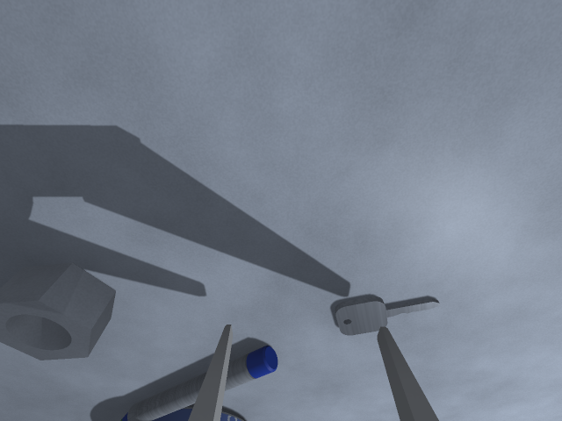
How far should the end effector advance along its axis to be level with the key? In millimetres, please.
13 millimetres
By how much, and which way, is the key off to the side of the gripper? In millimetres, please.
Right 35 millimetres
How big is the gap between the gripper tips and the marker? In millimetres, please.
92 millimetres
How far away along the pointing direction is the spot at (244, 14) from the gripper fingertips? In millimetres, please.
18 millimetres
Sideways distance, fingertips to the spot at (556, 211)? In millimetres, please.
Right 96 millimetres
